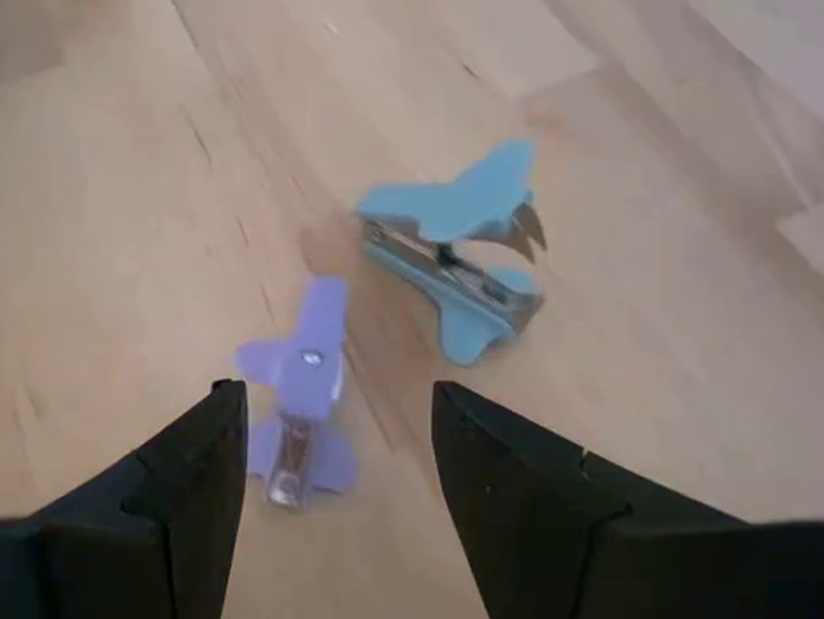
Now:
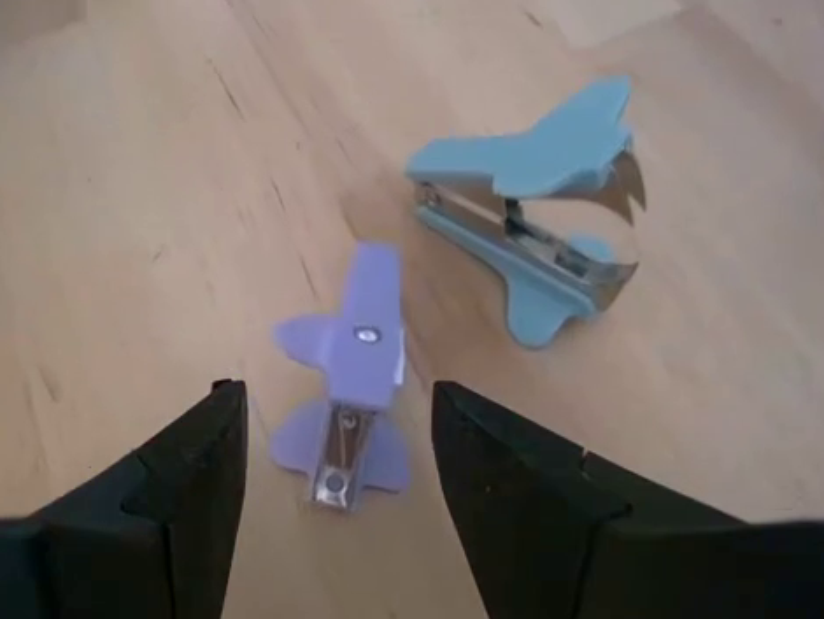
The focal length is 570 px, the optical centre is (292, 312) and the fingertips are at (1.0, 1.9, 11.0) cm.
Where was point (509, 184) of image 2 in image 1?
[430, 232]
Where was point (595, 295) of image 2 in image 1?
[512, 320]
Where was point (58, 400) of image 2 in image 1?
[43, 418]
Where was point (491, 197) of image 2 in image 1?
[420, 239]
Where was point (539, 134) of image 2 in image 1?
[460, 186]
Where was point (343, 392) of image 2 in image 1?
[290, 408]
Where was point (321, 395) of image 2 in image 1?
[273, 410]
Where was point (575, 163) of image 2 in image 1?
[485, 214]
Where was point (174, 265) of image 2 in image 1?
[147, 294]
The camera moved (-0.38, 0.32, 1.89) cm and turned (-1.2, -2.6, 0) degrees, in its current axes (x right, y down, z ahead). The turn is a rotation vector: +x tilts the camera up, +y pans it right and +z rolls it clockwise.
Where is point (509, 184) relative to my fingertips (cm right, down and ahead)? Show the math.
Same point in image 1: (430, 232)
Lens distortion: small
Corrected for the turn = (430, 232) rotated by (1.2, 2.6, 0) degrees = (458, 219)
Shift in x = 458 − 509 = -51 px
Pixels from centre = 458 − 292 = 166 px
Depth = (focal length × move right − pixels from centre × move ahead) / shift = (570 × (-0.38) − 166 × 1.89) / (-51) = (-216.6 − 313.74) / (-51) = -530.34 / (-51) = 10.4 cm
Right of the camera = (x − centre x) × depth / focal length = (509 − 292) × 10.4 / 570 = 4.0 cm
Down from the camera = (y − centre y) × depth / focal length = (184 − 312) × 10.4 / 570 = -2.3 cm
Offset = (right, down, depth) − fingertips = (4.0, -2.3, 10.4) − (1.0, 1.9, 11.0) = (3.0, -4.2, -0.6) cm
Between the fingers? no
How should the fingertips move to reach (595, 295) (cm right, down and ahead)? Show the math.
Same point in image 1: (512, 320)
Lens distortion: small
Corrected for the turn = (512, 320) rotated by (1.2, 2.6, 0) degrees = (542, 308)
Shift in x = 542 − 595 = -53 px
Pixels from centre = 542 − 292 = 250 px
Depth = (focal length × move right − pixels from centre × move ahead) / shift = (570 × (-0.38) − 250 × 1.89) / (-53) = (-216.6 − 472.5) / (-53) = -689.1 / (-53) = 13.0 cm
Right of the camera = (x − centre x) × depth / focal length = (595 − 292) × 13.0 / 570 = 6.9 cm
Down from the camera = (y − centre y) × depth / focal length = (295 − 312) × 13.0 / 570 = -0.4 cm
Offset = (right, down, depth) − fingertips = (6.9, -0.4, 13.0) − (1.0, 1.9, 11.0) = (5.9, -2.3, 2.0) cm
Between the fingers? no
